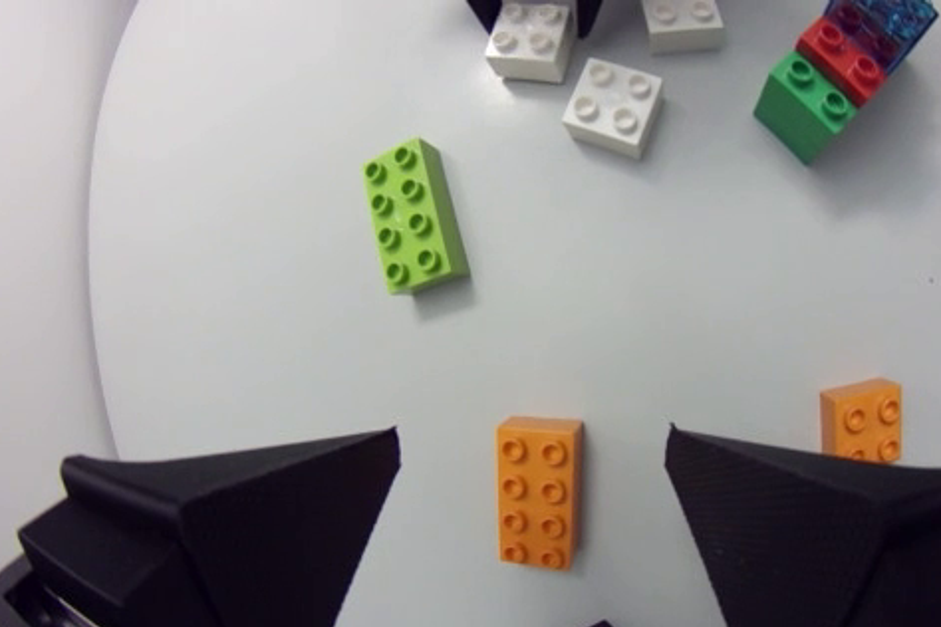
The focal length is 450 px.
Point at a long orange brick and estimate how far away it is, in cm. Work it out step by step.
Position in the image: (540, 493)
Opposite edges: (496, 491), (578, 495)
Size in pixels = √((578 − 496)² + (495 − 491)²) = 82 px
True size ≈ 3.2 cm
Depth = focal length × true size ÷ size in pixels = 450 × 3.2 ÷ 82 = 17.6 cm
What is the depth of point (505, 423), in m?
0.18
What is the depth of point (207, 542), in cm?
4.3
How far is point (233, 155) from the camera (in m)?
0.24
